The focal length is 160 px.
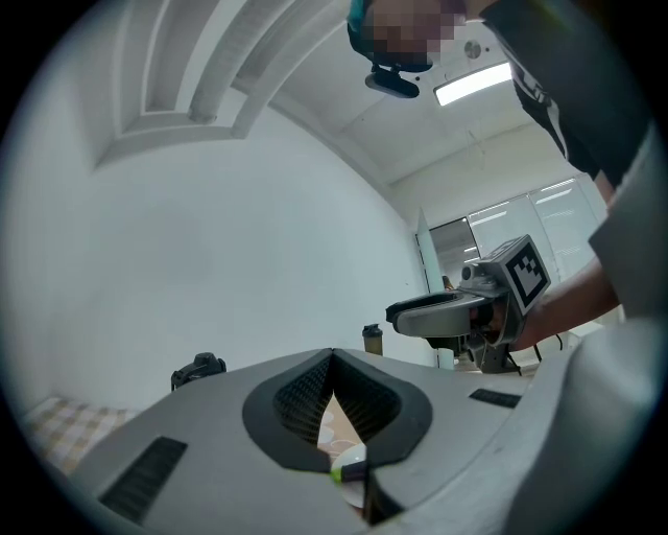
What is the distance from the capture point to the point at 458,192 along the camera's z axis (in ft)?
7.034

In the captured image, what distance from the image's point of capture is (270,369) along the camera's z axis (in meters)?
0.070

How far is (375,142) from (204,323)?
2.897 meters

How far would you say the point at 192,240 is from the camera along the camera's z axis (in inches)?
15.92

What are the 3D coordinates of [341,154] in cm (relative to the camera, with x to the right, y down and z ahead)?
(9.6, -145.8, 177.9)

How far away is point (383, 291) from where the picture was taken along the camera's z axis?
123.3cm

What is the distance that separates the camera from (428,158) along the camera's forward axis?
227.6cm

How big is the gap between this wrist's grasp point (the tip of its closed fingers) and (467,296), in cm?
15.3

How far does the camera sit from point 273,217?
2.167 ft

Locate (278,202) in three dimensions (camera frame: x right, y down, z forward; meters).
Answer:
(-0.269, -0.310, 0.699)

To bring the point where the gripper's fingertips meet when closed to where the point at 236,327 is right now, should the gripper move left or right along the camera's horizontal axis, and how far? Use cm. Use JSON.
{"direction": "left", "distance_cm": 32.7}

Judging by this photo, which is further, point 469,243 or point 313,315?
point 469,243

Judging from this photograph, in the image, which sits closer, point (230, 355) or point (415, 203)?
point (230, 355)

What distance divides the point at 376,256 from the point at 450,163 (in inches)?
106.50

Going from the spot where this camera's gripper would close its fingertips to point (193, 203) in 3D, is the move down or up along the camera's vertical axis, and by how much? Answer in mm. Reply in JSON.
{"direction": "up", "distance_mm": 276}

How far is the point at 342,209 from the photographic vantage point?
1109 millimetres

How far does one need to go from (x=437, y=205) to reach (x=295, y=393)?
3207 millimetres

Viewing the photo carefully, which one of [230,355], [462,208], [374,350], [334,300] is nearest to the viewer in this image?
[230,355]

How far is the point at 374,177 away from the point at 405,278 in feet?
5.943

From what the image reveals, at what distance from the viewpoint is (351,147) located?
1.977 m

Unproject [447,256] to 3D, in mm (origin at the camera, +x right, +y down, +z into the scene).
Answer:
(2032, -184, 2479)

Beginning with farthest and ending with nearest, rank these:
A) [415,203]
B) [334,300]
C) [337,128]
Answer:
[415,203] → [337,128] → [334,300]

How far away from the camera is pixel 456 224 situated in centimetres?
232.1

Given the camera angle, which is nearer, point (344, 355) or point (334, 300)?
point (344, 355)

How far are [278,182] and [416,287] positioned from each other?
6.649 feet

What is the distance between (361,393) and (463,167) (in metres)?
3.529

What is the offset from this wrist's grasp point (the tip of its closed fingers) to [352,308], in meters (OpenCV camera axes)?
(0.096, 0.192, 0.783)
